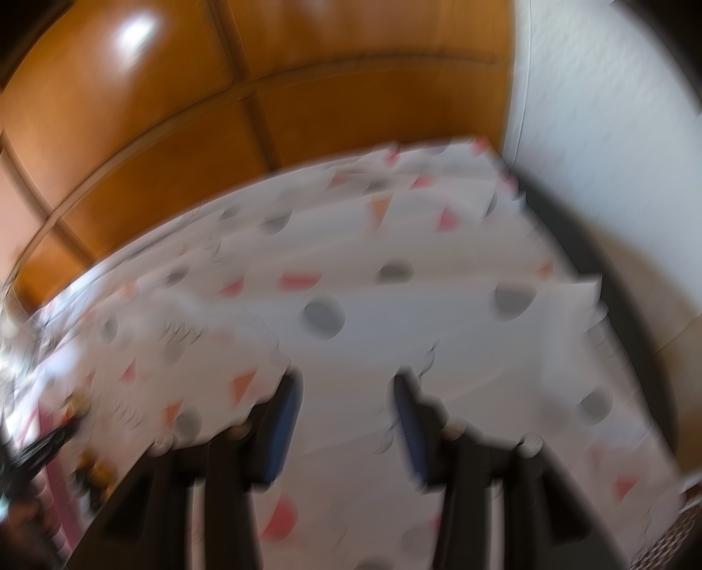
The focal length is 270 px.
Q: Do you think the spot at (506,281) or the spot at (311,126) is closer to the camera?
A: The spot at (506,281).
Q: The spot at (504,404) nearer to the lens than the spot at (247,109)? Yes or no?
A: Yes.
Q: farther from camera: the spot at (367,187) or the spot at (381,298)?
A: The spot at (367,187).
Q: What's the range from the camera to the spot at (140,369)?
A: Approx. 23.5 centimeters.
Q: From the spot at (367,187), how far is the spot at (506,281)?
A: Approx. 20.2 centimeters.
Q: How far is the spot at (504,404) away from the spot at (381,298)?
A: Approx. 12.3 centimeters.
